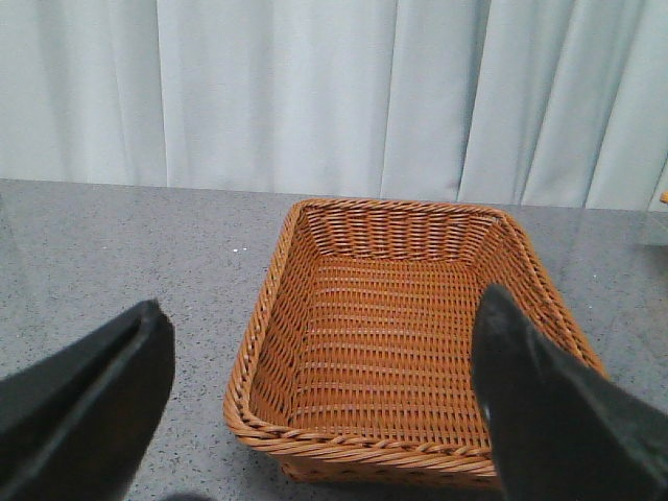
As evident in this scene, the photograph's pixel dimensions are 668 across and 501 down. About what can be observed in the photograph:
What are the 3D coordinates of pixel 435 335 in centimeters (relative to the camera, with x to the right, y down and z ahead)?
(8.9, 9.6, 45.4)

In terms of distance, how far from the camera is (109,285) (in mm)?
527

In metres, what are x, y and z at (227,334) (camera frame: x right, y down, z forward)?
(-0.097, 0.096, 0.462)

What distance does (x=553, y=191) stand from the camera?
0.75 metres

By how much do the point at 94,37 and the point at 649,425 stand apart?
0.75 m

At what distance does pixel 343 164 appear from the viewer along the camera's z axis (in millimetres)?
742

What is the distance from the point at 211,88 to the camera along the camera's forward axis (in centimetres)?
69.2

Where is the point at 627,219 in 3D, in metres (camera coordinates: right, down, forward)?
(0.414, -0.011, 0.730)

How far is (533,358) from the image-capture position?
87 mm

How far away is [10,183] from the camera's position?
0.75 m

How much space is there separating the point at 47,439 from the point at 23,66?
76.8cm

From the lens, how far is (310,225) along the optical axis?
564 millimetres

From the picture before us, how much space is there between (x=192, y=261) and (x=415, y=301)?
253mm

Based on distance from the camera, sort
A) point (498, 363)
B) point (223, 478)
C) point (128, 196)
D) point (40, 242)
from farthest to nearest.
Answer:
point (128, 196) → point (40, 242) → point (223, 478) → point (498, 363)

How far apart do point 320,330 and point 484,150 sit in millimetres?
395

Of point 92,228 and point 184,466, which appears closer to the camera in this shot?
point 184,466

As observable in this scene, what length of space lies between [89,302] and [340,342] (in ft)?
0.82

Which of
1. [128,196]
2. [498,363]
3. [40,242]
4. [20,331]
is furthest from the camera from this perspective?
[128,196]

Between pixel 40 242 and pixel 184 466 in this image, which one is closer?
pixel 184 466

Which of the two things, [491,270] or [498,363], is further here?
[491,270]

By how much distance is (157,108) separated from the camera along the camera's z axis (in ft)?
2.31

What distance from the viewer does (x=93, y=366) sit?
0.08 m

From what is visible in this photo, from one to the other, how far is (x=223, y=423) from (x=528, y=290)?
272 mm
